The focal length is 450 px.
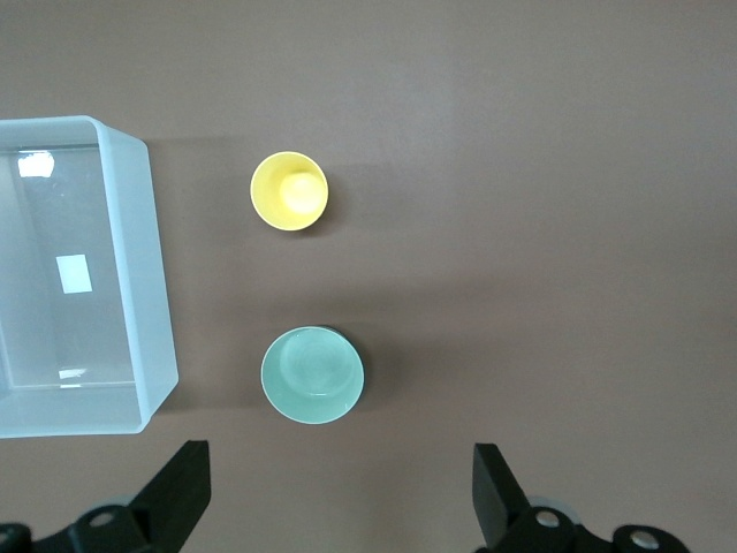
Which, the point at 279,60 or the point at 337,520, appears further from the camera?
the point at 337,520

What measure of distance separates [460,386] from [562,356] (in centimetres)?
13.4

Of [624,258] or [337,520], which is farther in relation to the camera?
[337,520]

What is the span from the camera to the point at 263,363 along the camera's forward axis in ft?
1.767

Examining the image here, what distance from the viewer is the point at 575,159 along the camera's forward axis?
510 mm

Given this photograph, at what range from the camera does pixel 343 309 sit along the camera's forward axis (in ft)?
1.814

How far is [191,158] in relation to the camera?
518mm

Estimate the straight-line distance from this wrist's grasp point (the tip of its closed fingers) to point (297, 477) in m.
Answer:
0.493

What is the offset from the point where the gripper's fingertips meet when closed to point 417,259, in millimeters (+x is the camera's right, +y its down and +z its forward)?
(65, -88, 374)

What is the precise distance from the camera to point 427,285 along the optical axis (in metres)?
0.544

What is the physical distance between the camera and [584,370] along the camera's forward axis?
56.3 cm

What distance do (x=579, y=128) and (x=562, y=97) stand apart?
4.0cm

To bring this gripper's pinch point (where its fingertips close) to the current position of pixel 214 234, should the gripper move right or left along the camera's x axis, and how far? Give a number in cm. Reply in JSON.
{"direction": "left", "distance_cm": 17.9}

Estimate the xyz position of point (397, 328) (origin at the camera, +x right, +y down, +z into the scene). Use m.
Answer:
(0.032, 0.059, 0.557)

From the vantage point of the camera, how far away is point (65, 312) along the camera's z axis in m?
0.558

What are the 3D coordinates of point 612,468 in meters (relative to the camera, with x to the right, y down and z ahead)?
(0.321, 0.250, 0.591)

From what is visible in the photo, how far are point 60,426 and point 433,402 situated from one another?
0.433 meters

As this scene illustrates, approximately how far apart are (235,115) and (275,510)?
1.704ft

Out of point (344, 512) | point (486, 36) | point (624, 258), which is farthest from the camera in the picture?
point (344, 512)

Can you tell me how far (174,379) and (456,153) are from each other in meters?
0.443

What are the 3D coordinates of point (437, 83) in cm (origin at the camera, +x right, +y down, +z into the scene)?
(7.2, -22.1, 49.6)

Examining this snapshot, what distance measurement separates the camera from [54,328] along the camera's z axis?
0.562 meters

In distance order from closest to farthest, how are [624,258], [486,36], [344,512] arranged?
[486,36] → [624,258] → [344,512]

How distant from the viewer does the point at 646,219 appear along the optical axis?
523 millimetres

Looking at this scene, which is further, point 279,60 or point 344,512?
point 344,512

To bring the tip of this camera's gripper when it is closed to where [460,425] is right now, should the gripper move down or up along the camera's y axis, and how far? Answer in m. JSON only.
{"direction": "down", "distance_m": 0.126}

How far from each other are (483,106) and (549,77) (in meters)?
0.079
